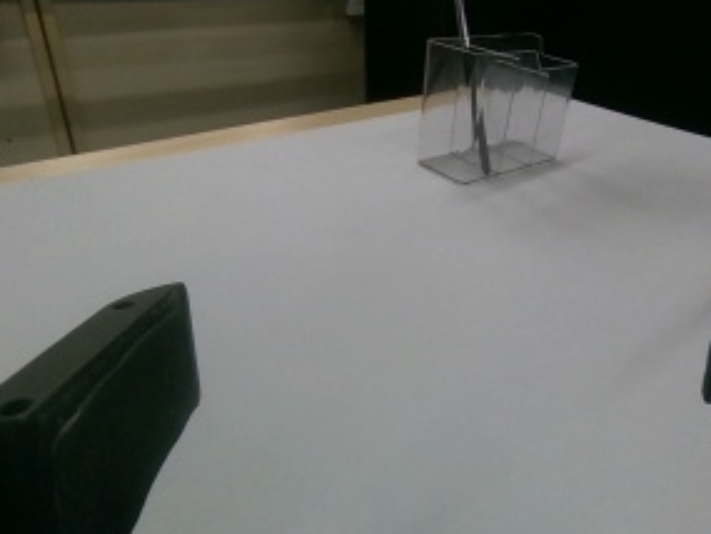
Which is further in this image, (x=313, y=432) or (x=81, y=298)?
(x=81, y=298)

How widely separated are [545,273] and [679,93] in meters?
0.730

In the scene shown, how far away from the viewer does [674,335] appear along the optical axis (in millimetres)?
272

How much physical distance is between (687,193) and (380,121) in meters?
0.297

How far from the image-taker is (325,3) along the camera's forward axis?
1.736 meters

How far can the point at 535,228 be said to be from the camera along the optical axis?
37.0cm

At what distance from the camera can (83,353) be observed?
7.1cm

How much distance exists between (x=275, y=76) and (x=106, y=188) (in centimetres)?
144.2

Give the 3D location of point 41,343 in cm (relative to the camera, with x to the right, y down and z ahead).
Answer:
(-14.2, 3.5, 25.6)

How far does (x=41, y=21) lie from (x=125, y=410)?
152.2cm

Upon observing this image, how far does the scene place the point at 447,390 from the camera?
0.235 m

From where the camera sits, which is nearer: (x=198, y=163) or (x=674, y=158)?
(x=198, y=163)

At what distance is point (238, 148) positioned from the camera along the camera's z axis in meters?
0.476

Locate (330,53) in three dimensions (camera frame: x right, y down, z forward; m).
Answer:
(-0.079, -0.715, 1.823)

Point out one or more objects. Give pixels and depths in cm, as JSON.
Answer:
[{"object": "holder", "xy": [497, 106], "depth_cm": 40.6}, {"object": "tabletop", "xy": [367, 278], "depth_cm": 31.0}]

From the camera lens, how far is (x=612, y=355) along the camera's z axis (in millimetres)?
257

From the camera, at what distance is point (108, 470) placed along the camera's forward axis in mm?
69

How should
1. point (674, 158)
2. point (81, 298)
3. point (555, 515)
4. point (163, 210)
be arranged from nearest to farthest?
point (555, 515) → point (81, 298) → point (163, 210) → point (674, 158)
